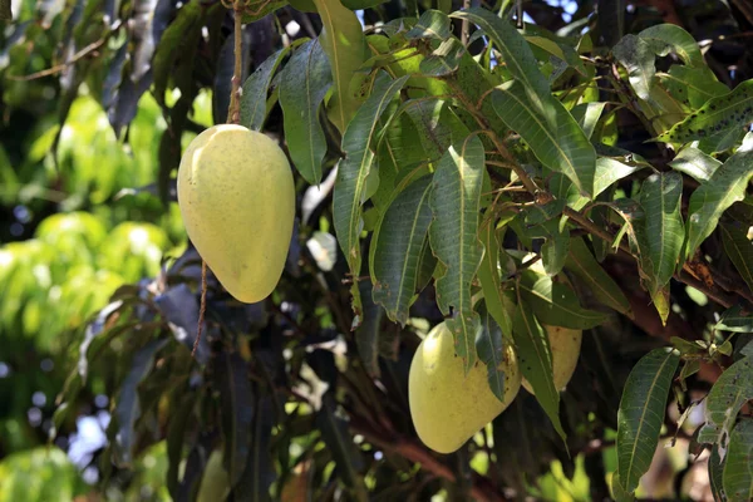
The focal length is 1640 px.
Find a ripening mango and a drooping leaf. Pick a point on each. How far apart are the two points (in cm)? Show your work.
Ripening mango: pixel (239, 207), depth: about 111.2 cm
Drooping leaf: pixel (358, 176), depth: about 112.1 cm
Gap across the image: about 8.4 cm
Depth gap = 112.1 - 111.2 = 0.9 cm
Distance = sqrt(gap across the image^2 + depth gap^2) = sqrt(8.4^2 + 0.9^2) = 8.4 cm
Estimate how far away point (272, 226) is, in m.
1.131
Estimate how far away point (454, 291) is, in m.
1.097
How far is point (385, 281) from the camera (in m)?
1.161
